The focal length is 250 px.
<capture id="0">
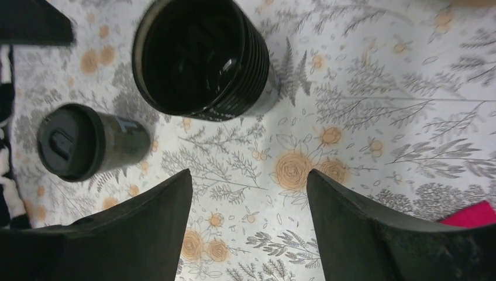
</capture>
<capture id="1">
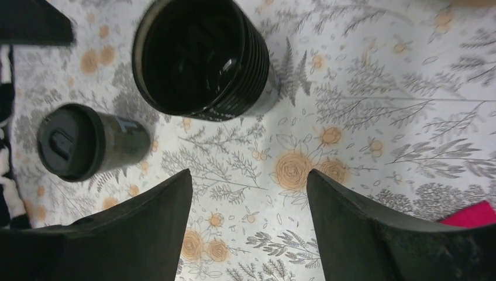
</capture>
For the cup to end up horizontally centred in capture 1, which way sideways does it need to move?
right
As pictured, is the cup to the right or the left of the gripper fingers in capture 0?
left
